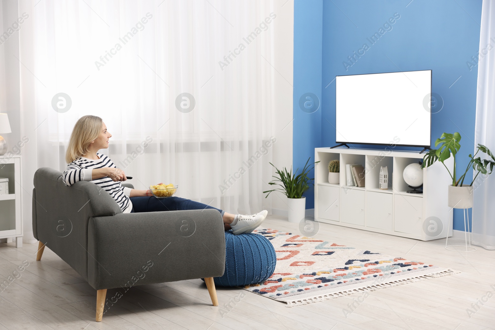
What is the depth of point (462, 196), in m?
4.14
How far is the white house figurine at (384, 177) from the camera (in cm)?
484.4
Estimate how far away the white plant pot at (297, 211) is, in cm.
534.4
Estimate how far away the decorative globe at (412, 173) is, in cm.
451.6
